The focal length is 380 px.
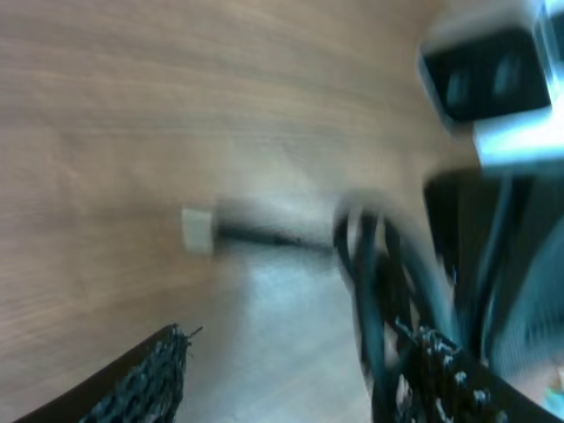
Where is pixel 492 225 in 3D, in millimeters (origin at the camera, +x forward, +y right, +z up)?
(133, 76, -5)

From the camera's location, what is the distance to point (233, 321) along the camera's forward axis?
0.254 metres

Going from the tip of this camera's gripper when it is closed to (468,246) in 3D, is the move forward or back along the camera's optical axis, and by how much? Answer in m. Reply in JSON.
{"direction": "forward", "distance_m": 0.038}

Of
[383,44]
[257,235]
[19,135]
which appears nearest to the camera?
[19,135]

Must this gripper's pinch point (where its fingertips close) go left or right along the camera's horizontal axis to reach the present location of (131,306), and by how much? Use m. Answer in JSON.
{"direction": "left", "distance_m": 0.087}

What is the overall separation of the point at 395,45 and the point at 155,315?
0.448 meters

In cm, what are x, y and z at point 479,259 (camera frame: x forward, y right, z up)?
(12.6, 6.8, -1.6)

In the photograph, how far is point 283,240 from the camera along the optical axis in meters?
0.297

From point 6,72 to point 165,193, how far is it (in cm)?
9.4

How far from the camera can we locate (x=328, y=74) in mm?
376

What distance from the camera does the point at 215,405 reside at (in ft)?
0.770

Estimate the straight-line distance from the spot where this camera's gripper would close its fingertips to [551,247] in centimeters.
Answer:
8.0

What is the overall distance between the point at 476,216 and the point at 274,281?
6.79 inches

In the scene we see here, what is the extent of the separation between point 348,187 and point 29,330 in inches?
10.68

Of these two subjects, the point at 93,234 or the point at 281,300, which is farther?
the point at 281,300

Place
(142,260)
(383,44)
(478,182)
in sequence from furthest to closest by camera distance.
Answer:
(383,44) > (142,260) > (478,182)

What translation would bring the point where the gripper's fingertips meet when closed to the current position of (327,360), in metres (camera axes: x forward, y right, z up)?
(0.214, 0.032, -0.088)

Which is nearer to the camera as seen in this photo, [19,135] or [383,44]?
[19,135]

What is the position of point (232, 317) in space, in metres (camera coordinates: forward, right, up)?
(0.254, -0.033, -0.070)

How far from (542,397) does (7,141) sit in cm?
93.8

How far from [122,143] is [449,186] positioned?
0.176 metres

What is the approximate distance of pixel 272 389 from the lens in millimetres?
266

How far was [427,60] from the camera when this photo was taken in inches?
5.85

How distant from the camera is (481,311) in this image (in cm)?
10.9

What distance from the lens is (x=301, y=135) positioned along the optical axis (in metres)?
0.332

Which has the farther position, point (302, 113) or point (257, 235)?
point (302, 113)

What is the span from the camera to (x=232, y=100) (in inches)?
11.18
